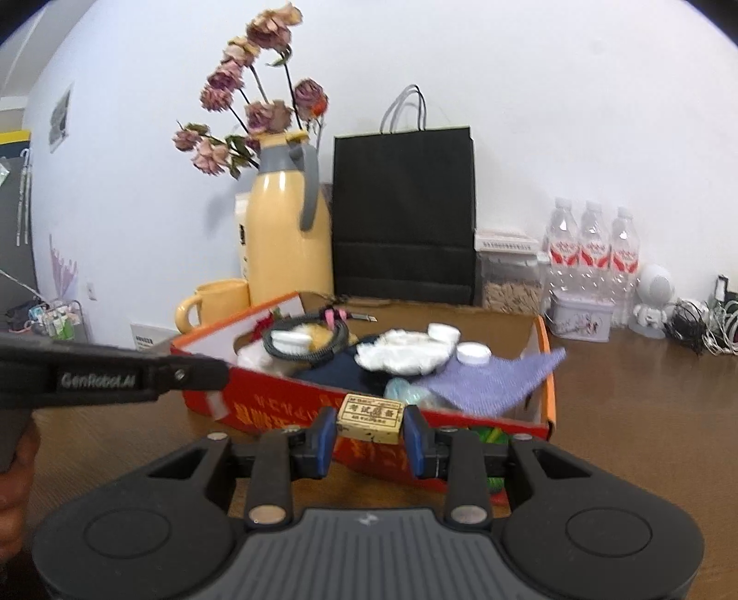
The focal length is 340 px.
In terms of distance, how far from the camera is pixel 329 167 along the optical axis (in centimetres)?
67.4

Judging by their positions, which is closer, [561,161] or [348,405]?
[348,405]

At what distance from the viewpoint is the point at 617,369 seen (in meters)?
0.38

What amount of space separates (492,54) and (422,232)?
414mm

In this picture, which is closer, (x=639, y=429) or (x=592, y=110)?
(x=639, y=429)

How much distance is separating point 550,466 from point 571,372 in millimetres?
366

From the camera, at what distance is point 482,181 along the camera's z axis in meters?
0.58

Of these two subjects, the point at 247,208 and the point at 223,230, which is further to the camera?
the point at 223,230

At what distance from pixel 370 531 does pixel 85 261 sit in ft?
5.90

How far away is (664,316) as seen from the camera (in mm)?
479

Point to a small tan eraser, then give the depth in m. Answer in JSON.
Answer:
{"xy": [370, 417], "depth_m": 0.147}

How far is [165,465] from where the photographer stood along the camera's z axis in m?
0.07

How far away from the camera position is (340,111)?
62.4cm

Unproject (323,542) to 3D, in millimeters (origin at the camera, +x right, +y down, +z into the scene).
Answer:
(-8, 35, 49)

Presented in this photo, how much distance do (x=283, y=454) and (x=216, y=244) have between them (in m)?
0.91

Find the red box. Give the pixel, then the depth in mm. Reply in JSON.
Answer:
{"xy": [295, 406], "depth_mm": 239}

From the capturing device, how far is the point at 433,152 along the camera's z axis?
0.50 meters

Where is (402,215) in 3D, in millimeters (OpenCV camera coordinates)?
(54, -197, 556)

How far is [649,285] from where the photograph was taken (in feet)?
1.53
